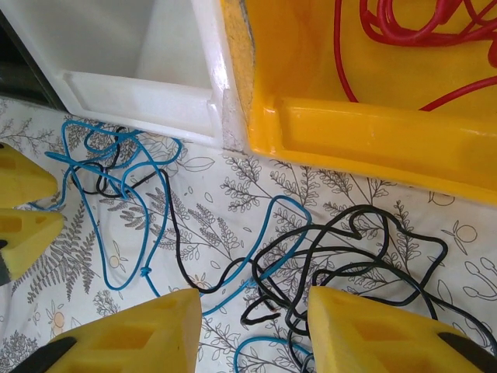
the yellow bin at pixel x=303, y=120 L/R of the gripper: right
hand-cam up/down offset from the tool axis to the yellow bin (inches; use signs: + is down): -2
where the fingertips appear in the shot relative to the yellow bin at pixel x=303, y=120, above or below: below
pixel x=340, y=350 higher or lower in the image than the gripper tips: lower
